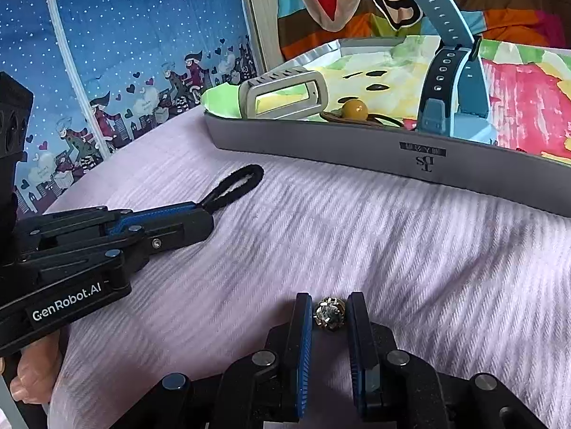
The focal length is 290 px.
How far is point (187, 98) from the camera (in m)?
0.829
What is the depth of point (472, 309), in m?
0.089
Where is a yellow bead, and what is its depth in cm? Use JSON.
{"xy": [355, 109], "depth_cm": 18.1}
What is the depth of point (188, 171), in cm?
19.9
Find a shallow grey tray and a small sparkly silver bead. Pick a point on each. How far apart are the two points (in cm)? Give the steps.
Shallow grey tray: at (563, 189), depth: about 10.1 cm
Small sparkly silver bead: at (331, 311), depth: about 10.9 cm
Offset across the image: about 12.0 cm
Depth offset = 10.9 - 10.1 = 0.8 cm
Distance = sqrt(offset across the image^2 + depth offset^2) = sqrt(12.0^2 + 0.8^2) = 12.0 cm
